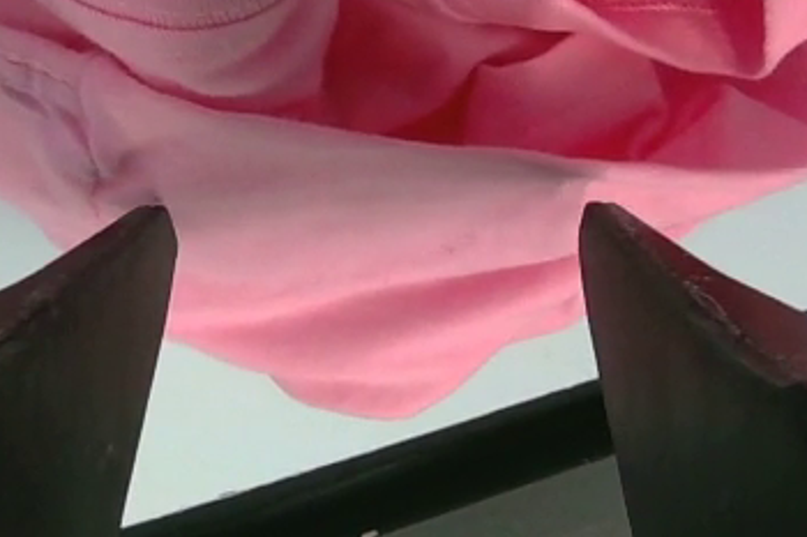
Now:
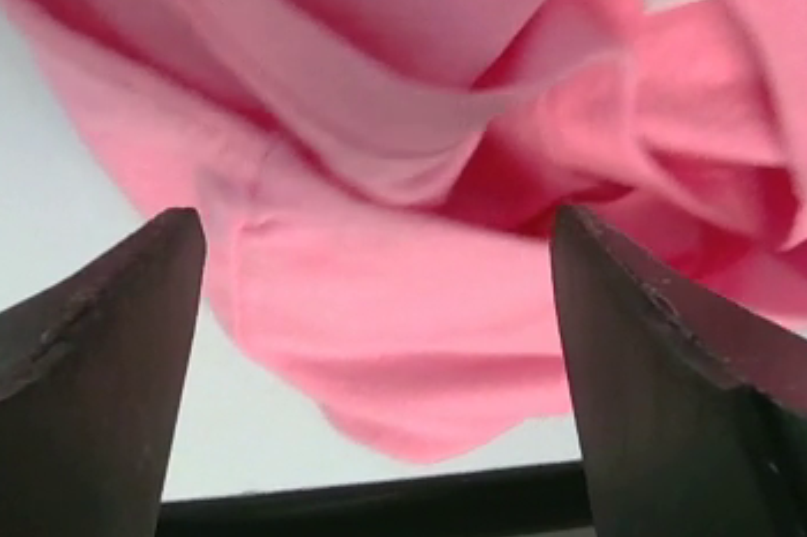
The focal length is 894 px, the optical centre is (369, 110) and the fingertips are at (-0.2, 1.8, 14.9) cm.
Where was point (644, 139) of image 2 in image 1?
out of view
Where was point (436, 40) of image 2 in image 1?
out of view
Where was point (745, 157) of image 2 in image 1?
out of view
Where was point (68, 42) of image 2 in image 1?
out of view
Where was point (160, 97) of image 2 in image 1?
out of view
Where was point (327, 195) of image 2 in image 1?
[177, 121]
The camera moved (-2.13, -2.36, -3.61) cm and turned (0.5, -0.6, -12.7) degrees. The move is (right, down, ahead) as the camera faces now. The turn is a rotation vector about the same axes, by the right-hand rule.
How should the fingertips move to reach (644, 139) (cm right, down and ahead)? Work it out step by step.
Same point in image 1: out of view, so can't triangulate
Depth ≈ 19.0 cm
Right of the camera = (x - centre x) · depth / focal length = (644 - 369) · 19.0 / 894 = 5.8 cm
Down from the camera = (y - centre y) · depth / focal length = (139 - 110) · 19.0 / 894 = 0.6 cm
From the fingertips = (right, down, depth) - fingertips = (5.8, 0.6, 19.0) - (-0.2, 1.8, 14.9) = (6.0, -1.2, 4.1) cm
Is that point where the fingertips would close? no
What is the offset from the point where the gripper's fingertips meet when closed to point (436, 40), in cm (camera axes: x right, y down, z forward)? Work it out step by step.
Same point in image 1: out of view, so can't triangulate
Depth ≈ 15.1 cm
Right of the camera = (x - centre x) · depth / focal length = (436 - 369) · 15.1 / 894 = 1.1 cm
Down from the camera = (y - centre y) · depth / focal length = (40 - 110) · 15.1 / 894 = -1.2 cm
From the fingertips = (right, down, depth) - fingertips = (1.1, -1.2, 15.1) - (-0.2, 1.8, 14.9) = (1.3, -3.0, 0.2) cm
Is that point where the fingertips would close? no
